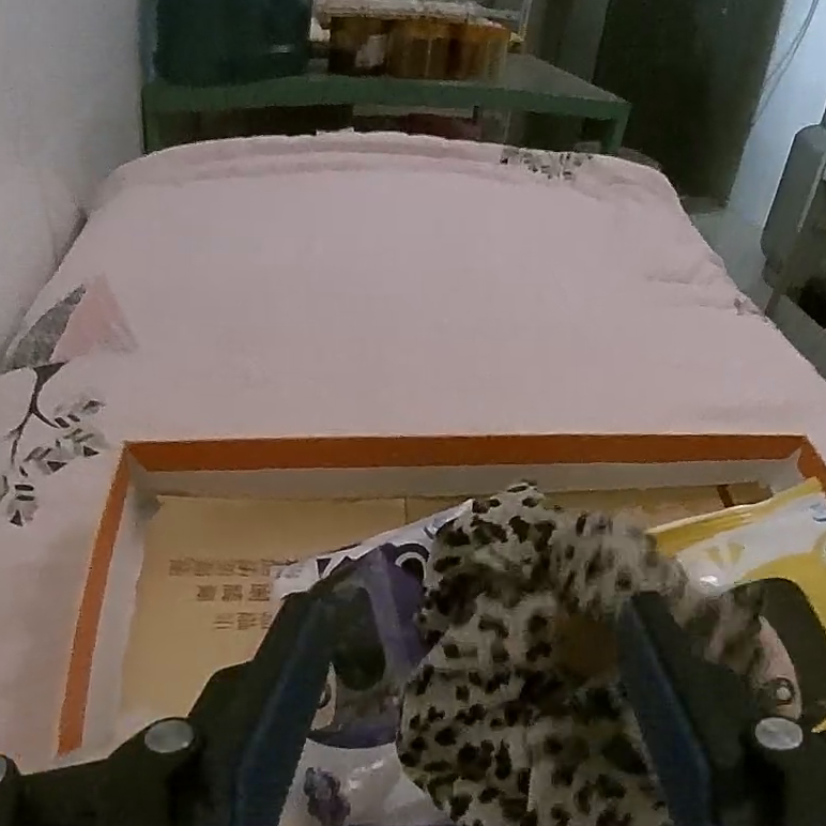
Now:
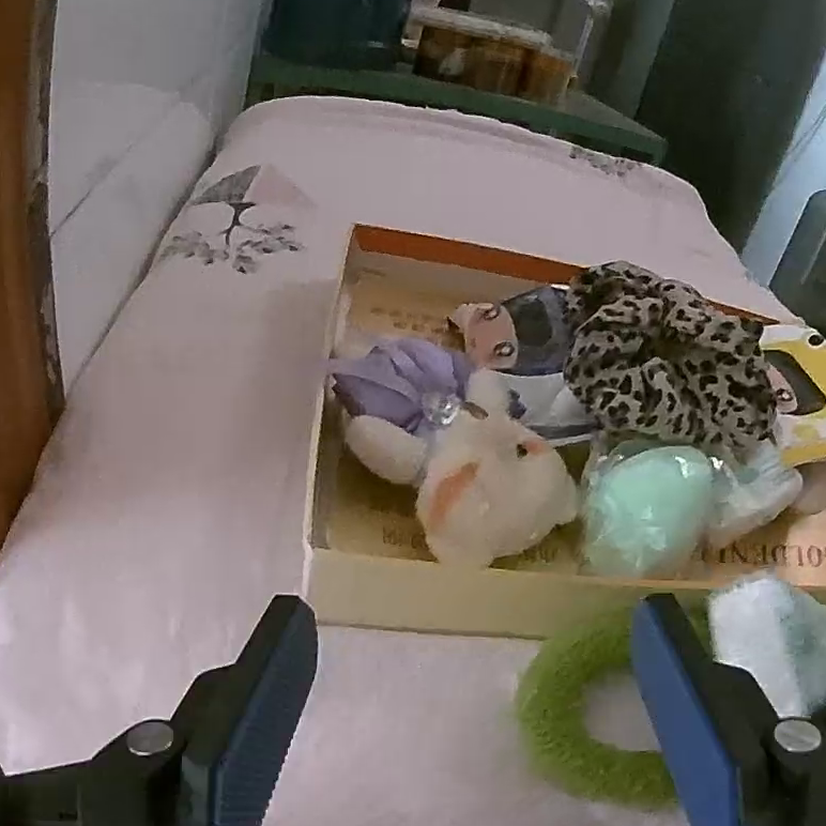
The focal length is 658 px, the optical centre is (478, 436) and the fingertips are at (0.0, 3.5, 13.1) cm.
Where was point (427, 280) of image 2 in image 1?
[254, 487]
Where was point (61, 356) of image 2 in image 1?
out of view
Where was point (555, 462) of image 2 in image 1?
out of view
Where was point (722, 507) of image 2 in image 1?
out of view
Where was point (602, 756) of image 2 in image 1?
out of view
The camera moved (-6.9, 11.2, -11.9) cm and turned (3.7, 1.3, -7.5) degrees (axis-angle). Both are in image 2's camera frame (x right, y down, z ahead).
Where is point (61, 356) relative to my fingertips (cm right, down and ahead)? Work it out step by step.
In image 1: out of view, so can't triangulate
Depth by eye ≈ 22.2 cm
Right of the camera ≈ -16.5 cm
Down from the camera ≈ -3.2 cm
Offset = (right, down, depth) - fingertips = (-16.5, -3.2, 22.2) - (0.0, 3.5, 13.1) = (-16.5, -6.7, 9.1) cm
Between the fingers? no
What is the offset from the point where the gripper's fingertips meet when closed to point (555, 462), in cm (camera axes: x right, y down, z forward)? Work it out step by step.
In image 1: out of view, so can't triangulate
Depth by eye ≈ 22.3 cm
Right of the camera = (x - centre x) * depth / focal length = (555 - 478) * 22.3 / 658 = 2.6 cm
Down from the camera = (y - centre y) * depth / focal length = (462 - 436) * 22.3 / 658 = 0.9 cm
Offset = (right, down, depth) - fingertips = (2.6, 0.9, 22.3) - (0.0, 3.5, 13.1) = (2.6, -2.6, 9.2) cm
Between the fingers? no
